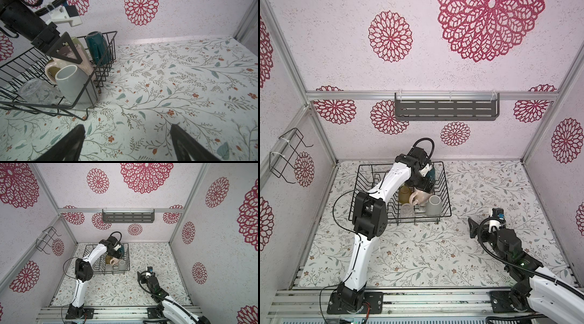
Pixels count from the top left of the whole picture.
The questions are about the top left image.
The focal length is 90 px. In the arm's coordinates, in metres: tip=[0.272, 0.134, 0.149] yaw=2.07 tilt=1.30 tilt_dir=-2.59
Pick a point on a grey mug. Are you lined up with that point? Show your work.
Grey mug: pixel (75, 86)
Where the gripper would land, going straight down: (141, 155)
Error right in the image ≈ -0.131 m
Error up in the image ≈ 0.110 m
Image right, in the arm's axes = (cos(yaw), sin(yaw)) = (cos(2.07), sin(2.07)) = (-0.479, 0.878)
Image up, in the arm's axes = (-sin(yaw), cos(yaw)) = (-0.878, -0.479)
Move = error right × image right + error up × image up = -0.131 × (-0.479, 0.878) + 0.110 × (-0.878, -0.479) = (-0.034, -0.168) m
Goal = tip + move = (0.272, 0.134) + (-0.034, -0.168) = (0.238, -0.034) m
Length of the move = √((-0.034)² + (-0.168)²) = 0.171 m
Lined up (within 0.02 m)? 0.171 ≥ 0.02, so no
